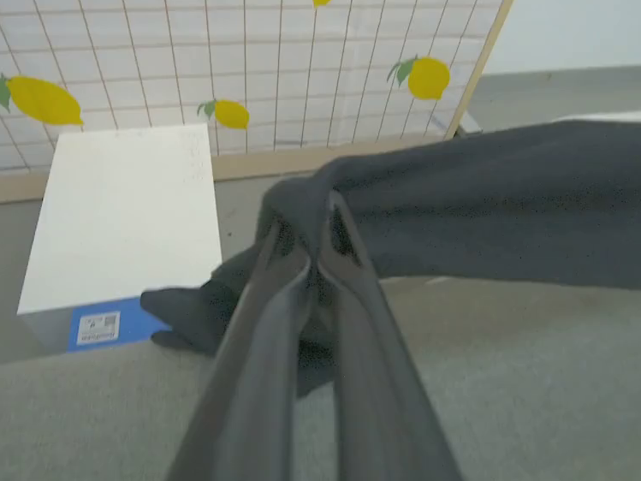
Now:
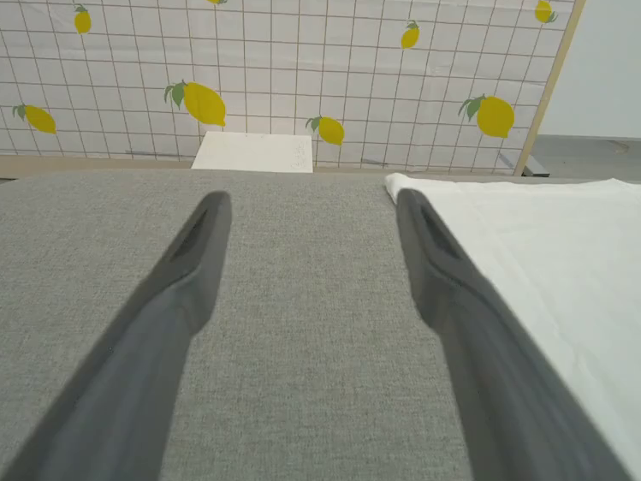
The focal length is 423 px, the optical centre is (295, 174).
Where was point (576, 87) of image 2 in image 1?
[509, 21]
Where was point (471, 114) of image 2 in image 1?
[402, 78]
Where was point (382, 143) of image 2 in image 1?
[298, 121]
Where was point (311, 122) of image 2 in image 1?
[203, 108]
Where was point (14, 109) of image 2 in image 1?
out of view
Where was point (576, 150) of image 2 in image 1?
[502, 86]
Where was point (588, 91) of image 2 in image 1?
[521, 24]
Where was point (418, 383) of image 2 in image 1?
out of view
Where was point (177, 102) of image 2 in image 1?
[3, 103]
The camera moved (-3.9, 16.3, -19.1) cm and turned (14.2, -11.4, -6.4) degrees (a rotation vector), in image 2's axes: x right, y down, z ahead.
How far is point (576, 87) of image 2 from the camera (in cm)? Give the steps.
Match in image 1: (509, 21)
Lens distortion: small
With the camera's turn undone = (509, 21) rotated by (-14.2, 11.4, 6.4) degrees = (624, 151)
Shift in y = 151 - 87 = 64 px
Pixels from centre = 151 - 174 = -23 px
Depth = (focal length * move down - pixels from centre * move ahead) / shift = (423 * 16.3 - (-23) * (-19.1)) / 64 = (6894.9 - 439.3) / 64 = 6455.6 / 64 = 100.9 cm
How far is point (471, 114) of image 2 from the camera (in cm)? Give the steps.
Match in image 1: (402, 78)
Lens distortion: small
With the camera's turn undone = (402, 78) rotated by (-14.2, 11.4, 6.4) degrees = (499, 199)
Shift in y = 199 - 114 = 85 px
Pixels from centre = 199 - 174 = 25 px
Depth = (focal length * move down - pixels from centre * move ahead) / shift = (423 * 16.3 - 25 * (-19.1)) / 85 = (6894.9 - (-477.5)) / 85 = 7372.4 / 85 = 86.7 cm
